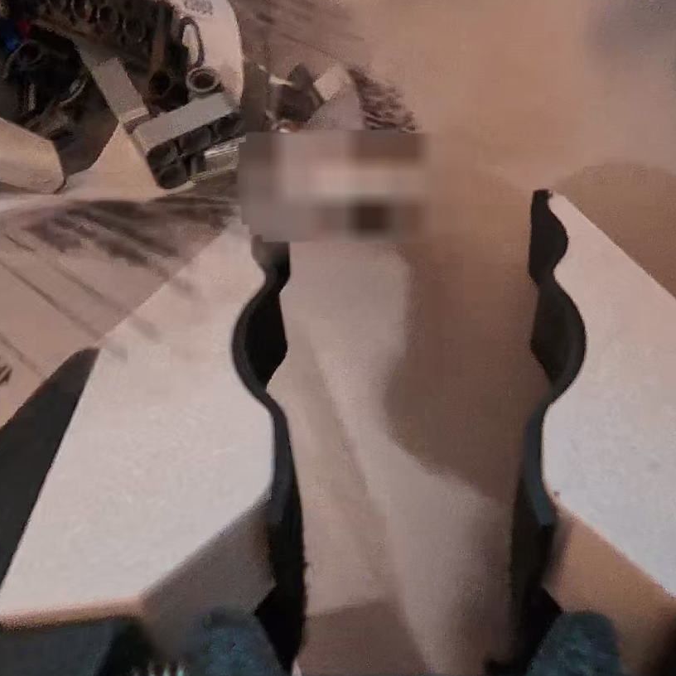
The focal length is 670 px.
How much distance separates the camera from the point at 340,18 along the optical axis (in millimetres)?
162

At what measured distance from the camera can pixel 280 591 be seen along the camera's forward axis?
0.616 ft

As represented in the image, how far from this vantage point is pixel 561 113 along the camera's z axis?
147mm

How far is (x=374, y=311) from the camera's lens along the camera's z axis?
0.555 ft

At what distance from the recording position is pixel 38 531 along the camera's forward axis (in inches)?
2.91

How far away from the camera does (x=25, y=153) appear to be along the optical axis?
0.558 ft

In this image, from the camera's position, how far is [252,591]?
0.252 ft

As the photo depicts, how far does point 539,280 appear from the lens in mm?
124
